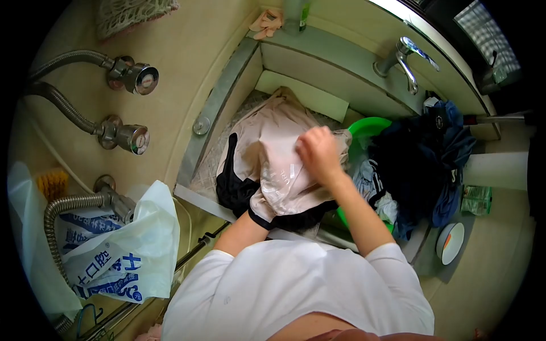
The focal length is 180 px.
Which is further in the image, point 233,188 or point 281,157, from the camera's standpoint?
point 233,188

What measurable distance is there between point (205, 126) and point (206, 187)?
0.150 meters

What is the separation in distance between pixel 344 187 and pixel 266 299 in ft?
0.847

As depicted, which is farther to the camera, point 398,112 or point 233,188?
point 398,112

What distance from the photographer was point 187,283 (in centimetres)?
20.1

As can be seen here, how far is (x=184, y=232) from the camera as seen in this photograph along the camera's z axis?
0.524 m

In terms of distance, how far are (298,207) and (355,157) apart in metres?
0.331

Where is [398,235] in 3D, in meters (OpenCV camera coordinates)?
(0.422, 0.204, 0.467)

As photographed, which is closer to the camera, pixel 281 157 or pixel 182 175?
pixel 281 157

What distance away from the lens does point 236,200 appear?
37.2 centimetres

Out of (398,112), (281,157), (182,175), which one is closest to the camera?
(281,157)

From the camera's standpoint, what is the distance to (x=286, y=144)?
0.369 m

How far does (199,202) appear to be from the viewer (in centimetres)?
39.6

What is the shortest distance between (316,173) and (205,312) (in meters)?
0.314

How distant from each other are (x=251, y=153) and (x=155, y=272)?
32.4 cm

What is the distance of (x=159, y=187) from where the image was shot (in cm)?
19.0

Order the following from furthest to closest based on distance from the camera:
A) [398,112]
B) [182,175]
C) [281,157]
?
1. [398,112]
2. [182,175]
3. [281,157]

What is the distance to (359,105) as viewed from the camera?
55.8 cm

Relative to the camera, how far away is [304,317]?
0.150 m

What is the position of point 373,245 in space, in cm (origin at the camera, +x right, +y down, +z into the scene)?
(20.4, 14.5, 30.4)

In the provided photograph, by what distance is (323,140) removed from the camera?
0.342 metres

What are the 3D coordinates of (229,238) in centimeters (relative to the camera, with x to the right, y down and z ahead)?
(-9.4, 12.7, 33.3)

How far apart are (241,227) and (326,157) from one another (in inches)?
8.70
